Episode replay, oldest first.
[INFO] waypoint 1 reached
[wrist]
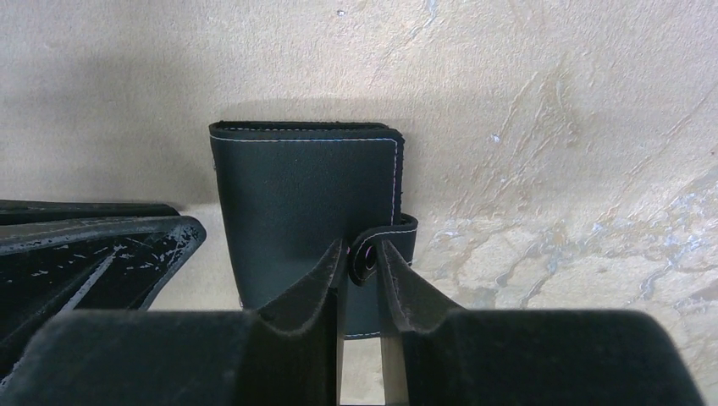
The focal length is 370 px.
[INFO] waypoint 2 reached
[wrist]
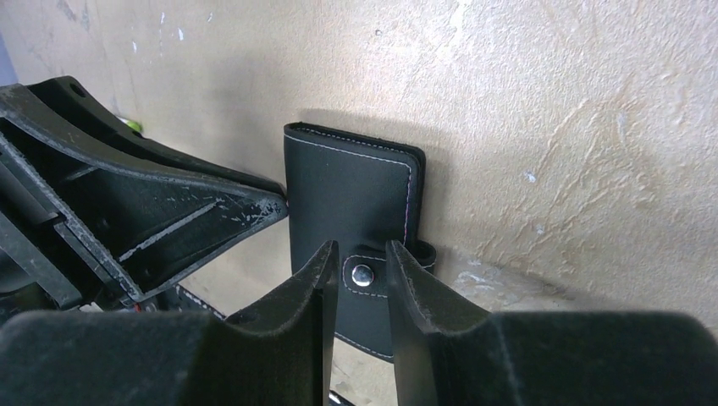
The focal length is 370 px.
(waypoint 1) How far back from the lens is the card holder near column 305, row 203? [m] 0.15 meters.
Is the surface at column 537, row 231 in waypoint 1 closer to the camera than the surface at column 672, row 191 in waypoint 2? Nope.
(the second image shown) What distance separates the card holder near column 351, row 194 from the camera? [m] 0.16 meters.
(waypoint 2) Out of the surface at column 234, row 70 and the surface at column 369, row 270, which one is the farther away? The surface at column 234, row 70.
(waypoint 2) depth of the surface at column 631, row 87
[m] 0.10 meters.
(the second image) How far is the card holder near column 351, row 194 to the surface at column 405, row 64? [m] 0.06 meters.
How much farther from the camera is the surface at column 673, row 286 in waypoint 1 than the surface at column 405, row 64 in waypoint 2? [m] 0.05 meters.
